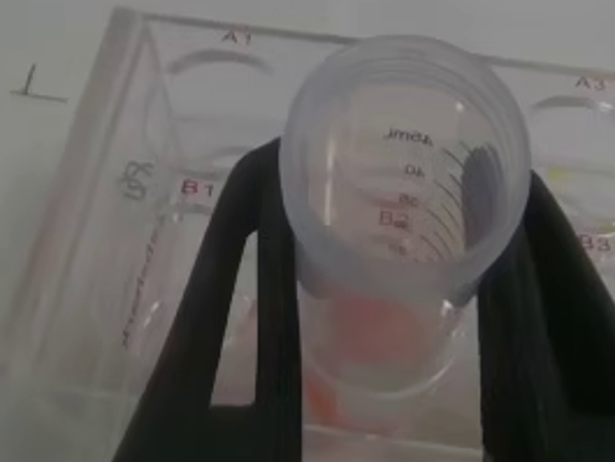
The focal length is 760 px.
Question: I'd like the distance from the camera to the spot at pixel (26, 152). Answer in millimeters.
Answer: Approximately 224 millimeters.

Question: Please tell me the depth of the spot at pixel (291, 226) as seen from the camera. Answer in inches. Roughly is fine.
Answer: Approximately 4 inches.

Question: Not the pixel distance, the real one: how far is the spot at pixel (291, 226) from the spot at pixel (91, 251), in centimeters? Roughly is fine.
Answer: Approximately 13 centimeters.

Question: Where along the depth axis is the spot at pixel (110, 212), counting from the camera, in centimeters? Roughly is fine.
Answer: Approximately 21 centimeters.

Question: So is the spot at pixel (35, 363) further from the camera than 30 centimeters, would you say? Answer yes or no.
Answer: No.

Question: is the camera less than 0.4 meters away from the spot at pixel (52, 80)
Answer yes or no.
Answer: Yes.

